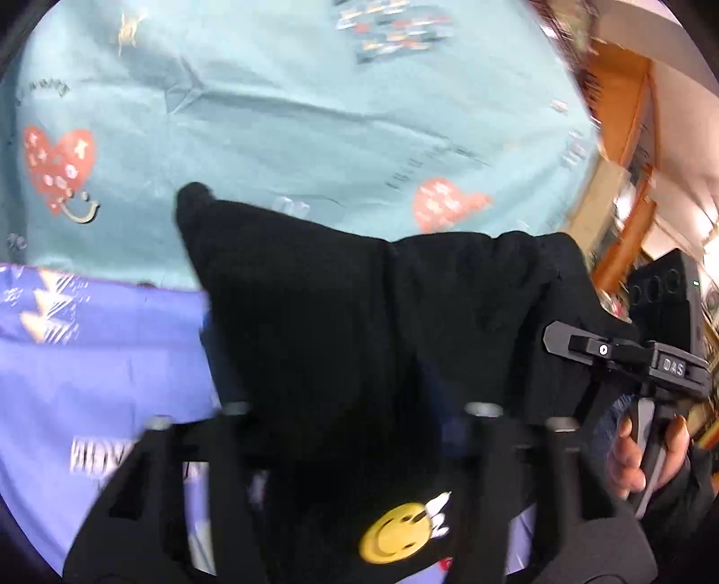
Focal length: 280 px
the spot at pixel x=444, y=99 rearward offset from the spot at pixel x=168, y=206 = 0.046m.
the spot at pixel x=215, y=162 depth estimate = 0.261m.
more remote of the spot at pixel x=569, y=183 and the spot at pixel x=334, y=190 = The spot at pixel x=569, y=183.
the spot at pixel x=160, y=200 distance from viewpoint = 0.258m.
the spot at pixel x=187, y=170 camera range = 0.251m.
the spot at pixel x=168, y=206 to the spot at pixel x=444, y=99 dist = 0.395m.
